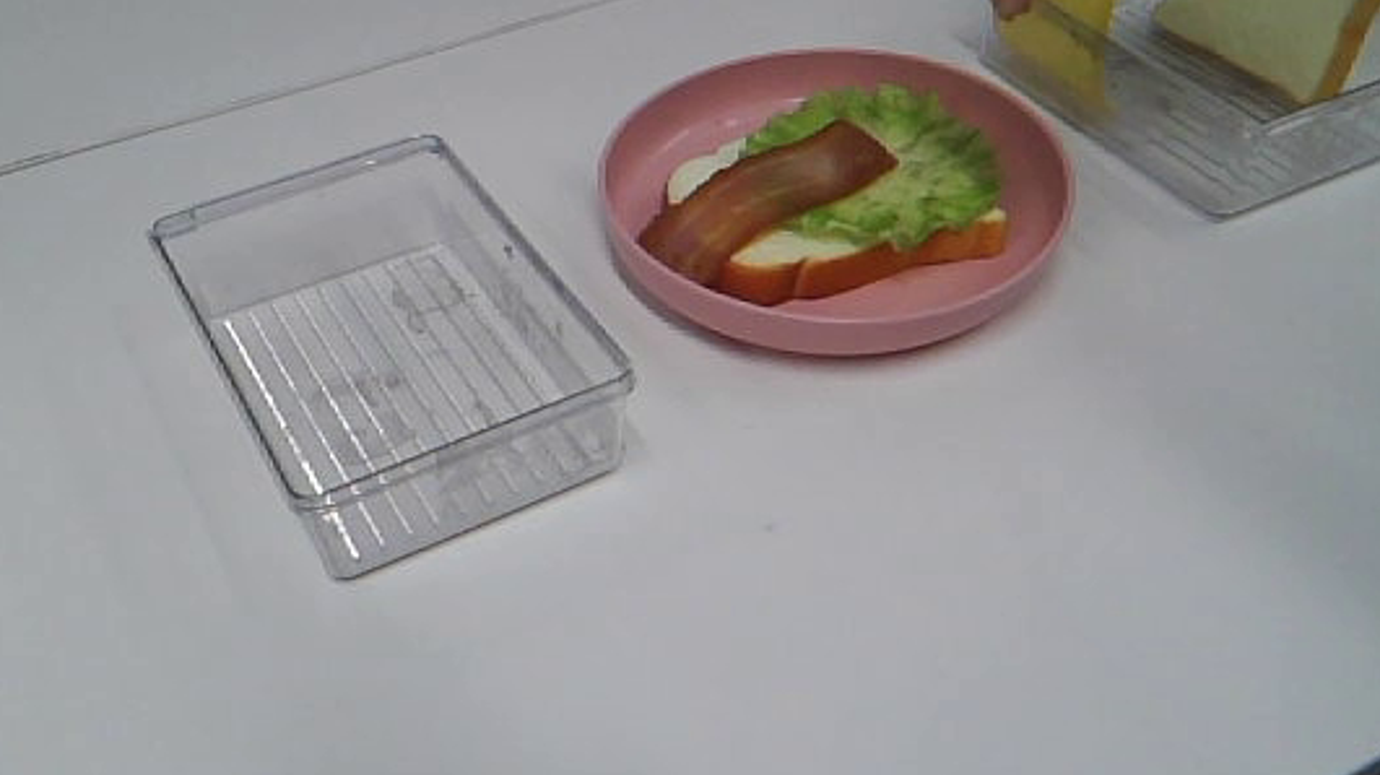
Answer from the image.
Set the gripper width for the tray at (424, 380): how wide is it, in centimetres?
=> 13.6 centimetres
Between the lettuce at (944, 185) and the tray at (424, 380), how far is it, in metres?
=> 0.244 metres
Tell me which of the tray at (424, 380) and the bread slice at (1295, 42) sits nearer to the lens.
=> The tray
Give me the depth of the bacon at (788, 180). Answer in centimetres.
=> 56.6 centimetres
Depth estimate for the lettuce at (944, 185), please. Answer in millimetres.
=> 568 millimetres
